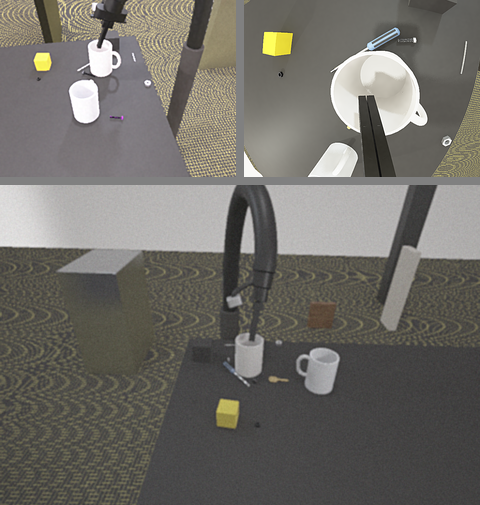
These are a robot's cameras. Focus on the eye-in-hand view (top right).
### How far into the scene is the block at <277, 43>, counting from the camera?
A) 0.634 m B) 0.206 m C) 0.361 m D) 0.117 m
B

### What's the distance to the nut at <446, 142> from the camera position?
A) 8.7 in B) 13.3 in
A

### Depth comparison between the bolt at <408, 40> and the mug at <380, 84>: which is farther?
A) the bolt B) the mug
B

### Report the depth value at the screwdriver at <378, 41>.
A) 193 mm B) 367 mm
A

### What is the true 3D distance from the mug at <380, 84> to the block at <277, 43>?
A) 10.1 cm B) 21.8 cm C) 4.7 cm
B

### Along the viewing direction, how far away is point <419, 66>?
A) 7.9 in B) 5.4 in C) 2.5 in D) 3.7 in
A

